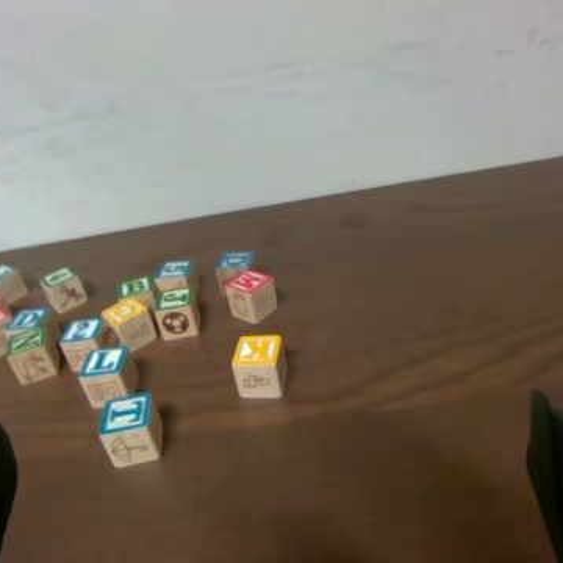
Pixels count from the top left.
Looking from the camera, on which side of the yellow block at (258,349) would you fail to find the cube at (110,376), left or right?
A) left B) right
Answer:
B
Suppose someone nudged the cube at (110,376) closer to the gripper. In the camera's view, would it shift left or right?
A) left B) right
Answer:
B
